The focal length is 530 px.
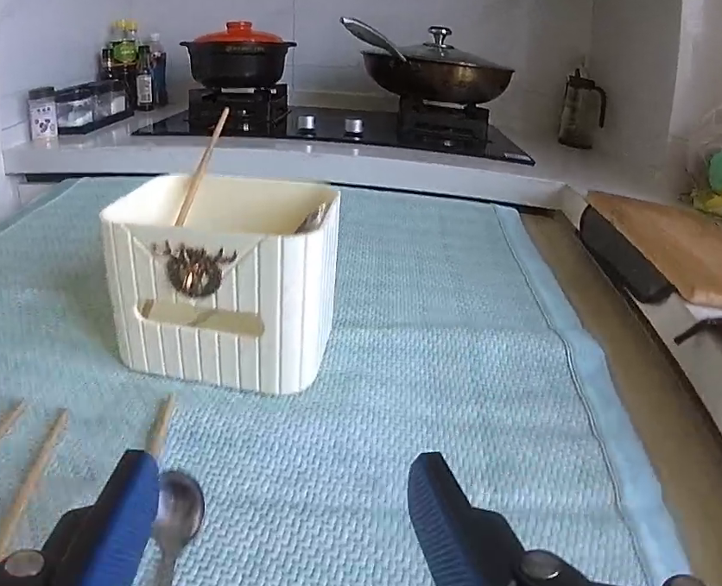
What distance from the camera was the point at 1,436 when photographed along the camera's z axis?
0.985 ft

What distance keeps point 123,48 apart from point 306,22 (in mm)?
479

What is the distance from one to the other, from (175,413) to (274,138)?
677 millimetres

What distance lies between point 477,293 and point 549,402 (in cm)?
18.7

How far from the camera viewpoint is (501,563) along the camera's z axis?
0.256ft

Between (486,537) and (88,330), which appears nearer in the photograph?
(486,537)

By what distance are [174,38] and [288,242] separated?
49.25 inches

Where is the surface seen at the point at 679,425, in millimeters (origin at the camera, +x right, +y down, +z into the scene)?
(280, 107, 389)

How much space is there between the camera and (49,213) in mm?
702

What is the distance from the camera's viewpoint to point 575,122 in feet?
3.991

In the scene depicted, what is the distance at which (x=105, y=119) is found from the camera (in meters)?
1.059

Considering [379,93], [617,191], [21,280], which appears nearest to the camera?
[21,280]

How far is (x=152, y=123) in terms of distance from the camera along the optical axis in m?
1.012

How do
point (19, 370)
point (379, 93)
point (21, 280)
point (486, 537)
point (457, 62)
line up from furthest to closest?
point (379, 93) → point (457, 62) → point (21, 280) → point (19, 370) → point (486, 537)

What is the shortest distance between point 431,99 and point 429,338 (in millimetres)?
686

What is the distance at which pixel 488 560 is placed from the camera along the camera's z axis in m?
0.079

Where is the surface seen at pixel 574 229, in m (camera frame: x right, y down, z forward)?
(0.353, -0.106, 0.819)

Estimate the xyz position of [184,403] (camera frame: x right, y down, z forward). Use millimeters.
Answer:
(-125, 79, 359)

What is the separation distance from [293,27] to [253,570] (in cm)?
133.0

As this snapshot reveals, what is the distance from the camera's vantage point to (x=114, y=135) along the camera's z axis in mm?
940

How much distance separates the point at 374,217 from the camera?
75.1 centimetres

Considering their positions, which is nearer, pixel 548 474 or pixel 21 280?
pixel 548 474

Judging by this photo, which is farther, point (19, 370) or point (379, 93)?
point (379, 93)
